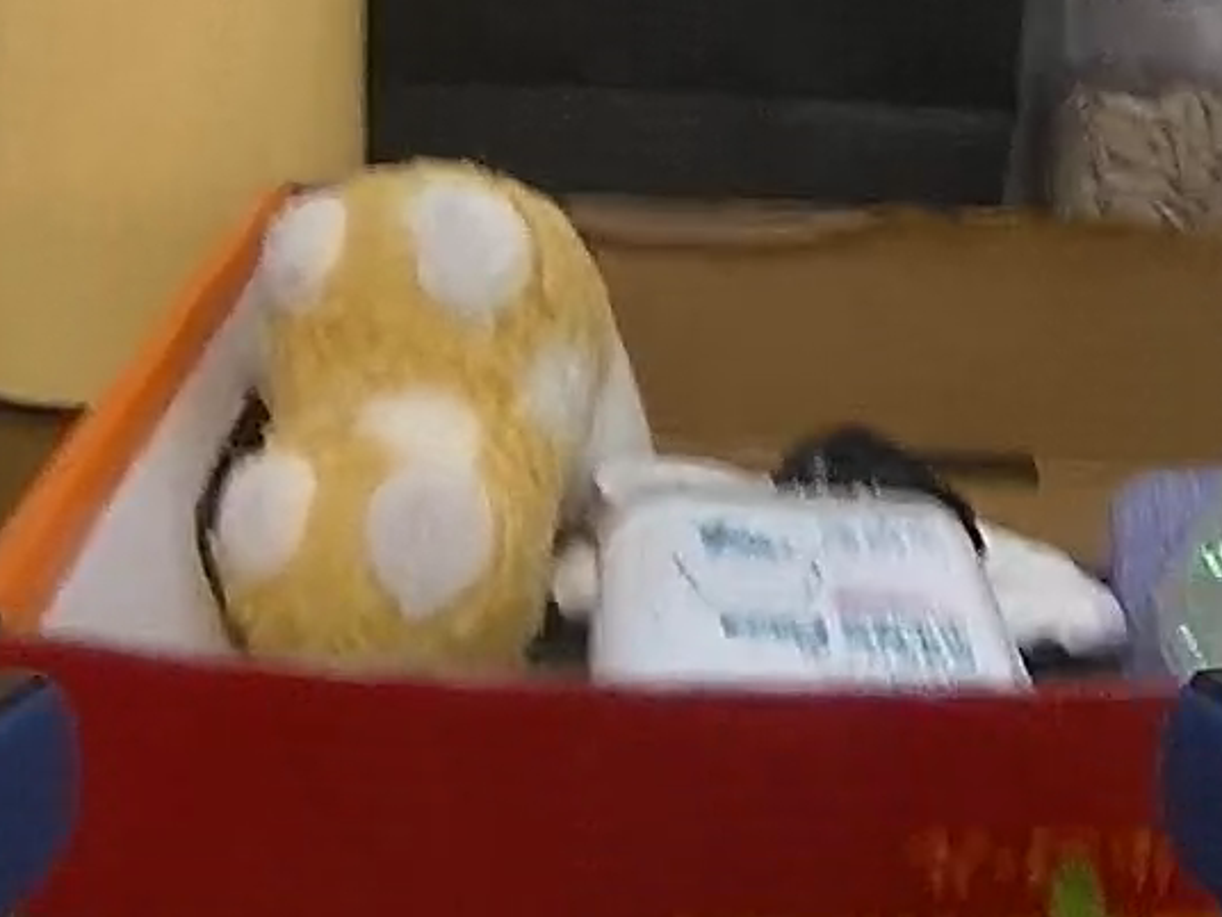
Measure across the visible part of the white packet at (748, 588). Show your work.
Actual span ≈ 5.9 cm
Endpoints: (600, 584), (994, 595)
Span in the image = √((994 - 600)² + (595 - 584)²) = 394 px
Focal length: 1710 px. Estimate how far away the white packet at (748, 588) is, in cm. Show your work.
Distance = focal length · actual span / span in the image = 1710 · 5.9 / 394 = 25.6 cm
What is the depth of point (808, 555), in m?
0.254
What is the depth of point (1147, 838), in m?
0.201
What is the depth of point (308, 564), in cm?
26.1
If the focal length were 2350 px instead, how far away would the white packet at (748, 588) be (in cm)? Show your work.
Distance = focal length · actual span / span in the image = 2350 · 5.9 / 394 = 35.2 cm
